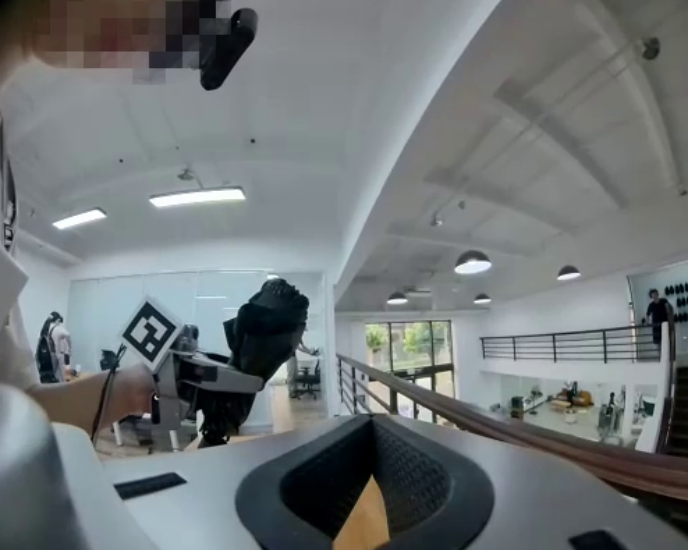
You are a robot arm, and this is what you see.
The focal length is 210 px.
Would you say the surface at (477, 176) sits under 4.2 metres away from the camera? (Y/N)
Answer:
Y.
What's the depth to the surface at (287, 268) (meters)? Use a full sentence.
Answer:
Seen from the camera, the surface at (287, 268) lies at a depth of 3.53 metres.
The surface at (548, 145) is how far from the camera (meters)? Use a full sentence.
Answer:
Seen from the camera, the surface at (548, 145) lies at a depth of 1.93 metres.
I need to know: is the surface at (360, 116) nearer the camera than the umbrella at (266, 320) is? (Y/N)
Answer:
N.
